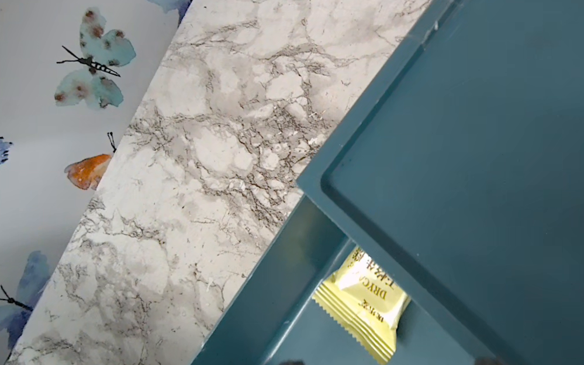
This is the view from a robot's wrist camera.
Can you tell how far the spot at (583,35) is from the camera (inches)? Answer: 5.2 in
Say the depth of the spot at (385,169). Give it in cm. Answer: 16.3 cm
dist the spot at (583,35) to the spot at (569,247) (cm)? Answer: 7.9 cm
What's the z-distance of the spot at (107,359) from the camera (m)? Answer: 0.541 m
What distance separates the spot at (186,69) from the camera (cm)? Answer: 64.0 cm
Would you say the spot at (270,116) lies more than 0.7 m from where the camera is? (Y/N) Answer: N
